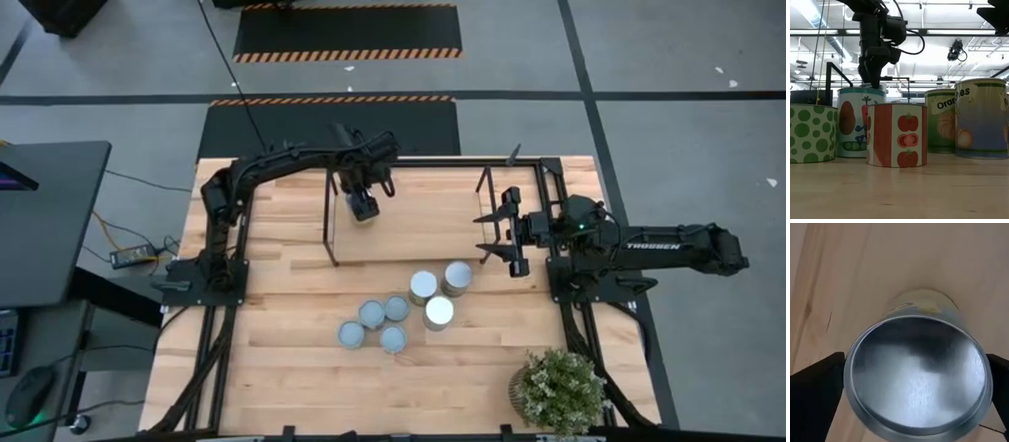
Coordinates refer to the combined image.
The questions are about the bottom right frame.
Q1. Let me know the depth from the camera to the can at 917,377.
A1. 10.2 cm.

